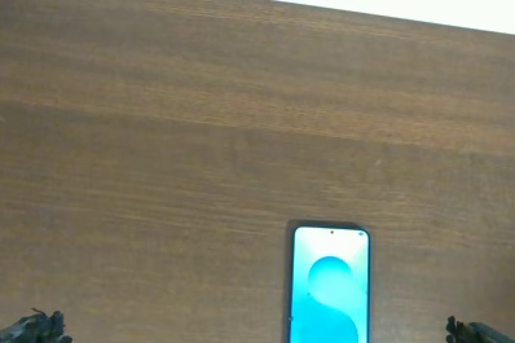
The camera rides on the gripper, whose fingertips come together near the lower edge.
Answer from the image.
camera depth of the phone near (x=330, y=247) - 40.3 cm
L/R of the phone near (x=330, y=247) w.r.t. gripper - right
